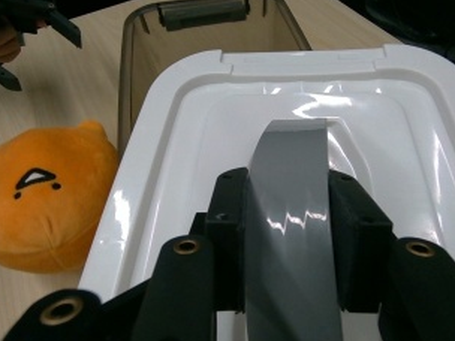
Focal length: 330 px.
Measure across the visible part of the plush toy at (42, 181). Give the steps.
True span ≈ 12.5 cm
Opposite edges: (13, 267), (62, 128)
Span in the image = √((62 - 13)² + (267 - 128)²) = 147 px
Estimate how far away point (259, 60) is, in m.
0.191
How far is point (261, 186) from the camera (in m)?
0.090
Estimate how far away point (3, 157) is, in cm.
26.6
